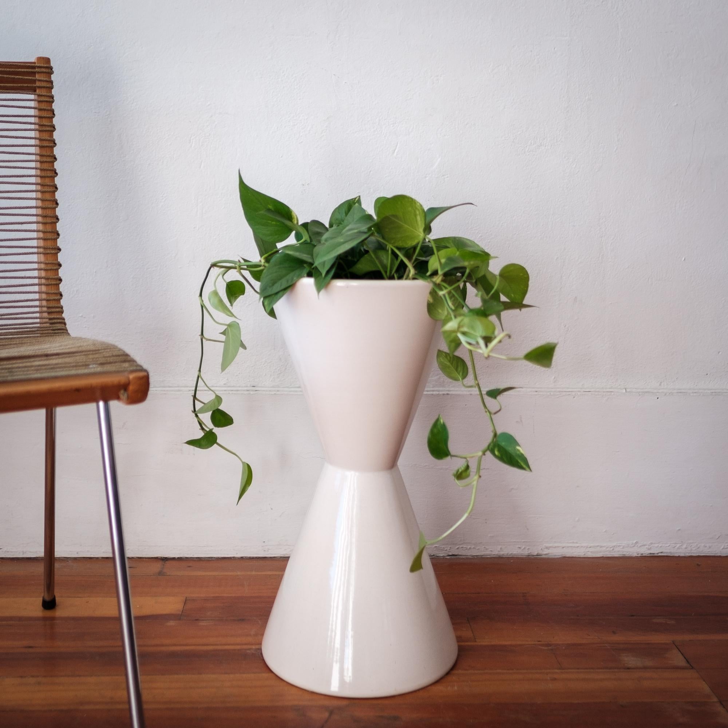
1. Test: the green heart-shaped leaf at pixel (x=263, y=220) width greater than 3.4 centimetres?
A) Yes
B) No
A
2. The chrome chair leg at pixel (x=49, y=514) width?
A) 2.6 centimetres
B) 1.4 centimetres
B
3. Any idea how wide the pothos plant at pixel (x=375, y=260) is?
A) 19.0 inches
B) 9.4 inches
A
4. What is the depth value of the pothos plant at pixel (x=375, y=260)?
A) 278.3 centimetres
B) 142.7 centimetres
B
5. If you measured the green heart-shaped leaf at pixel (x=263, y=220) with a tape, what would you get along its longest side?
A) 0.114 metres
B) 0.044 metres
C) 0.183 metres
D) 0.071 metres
A
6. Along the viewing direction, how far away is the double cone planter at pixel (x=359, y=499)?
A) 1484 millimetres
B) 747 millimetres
A
